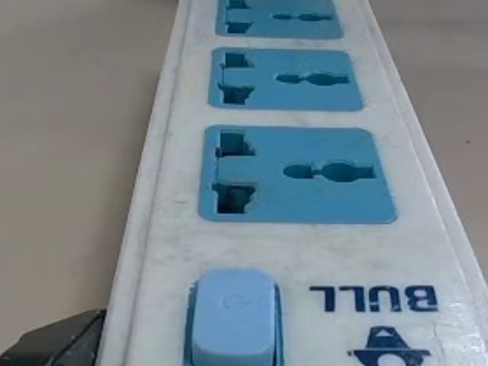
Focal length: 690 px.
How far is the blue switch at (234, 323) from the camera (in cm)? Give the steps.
Actual size ≈ 1.1 cm
Opposite edges: (189, 323), (278, 323)
Apparent size = 278 - 189 = 89 px
Depth = focal length * actual size / apparent size = 690 * 1.1 / 89 = 8.5 cm
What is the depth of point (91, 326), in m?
0.094
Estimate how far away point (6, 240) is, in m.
0.155
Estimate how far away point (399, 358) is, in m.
0.088
